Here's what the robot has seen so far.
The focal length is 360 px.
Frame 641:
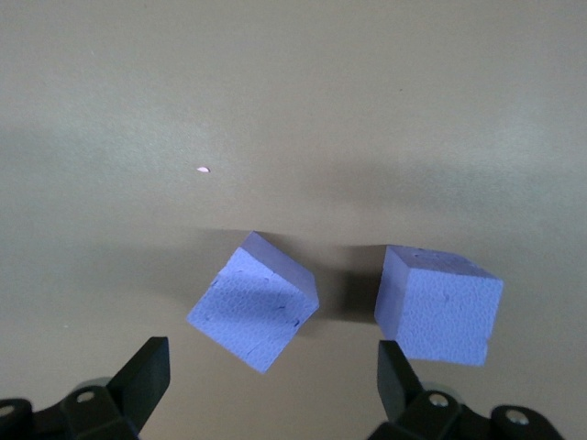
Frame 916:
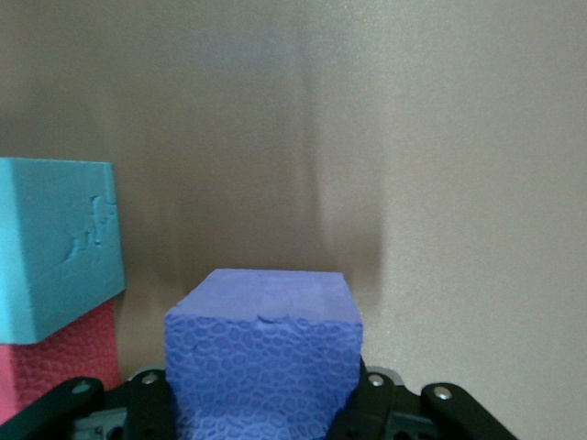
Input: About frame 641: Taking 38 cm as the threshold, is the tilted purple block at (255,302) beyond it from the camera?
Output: No
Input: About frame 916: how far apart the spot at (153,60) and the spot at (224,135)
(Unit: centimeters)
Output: 4 cm
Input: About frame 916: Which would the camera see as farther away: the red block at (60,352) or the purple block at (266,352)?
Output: The red block
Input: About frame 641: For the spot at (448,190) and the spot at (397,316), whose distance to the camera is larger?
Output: The spot at (448,190)
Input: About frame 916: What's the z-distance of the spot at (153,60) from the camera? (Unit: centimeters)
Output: 16 cm
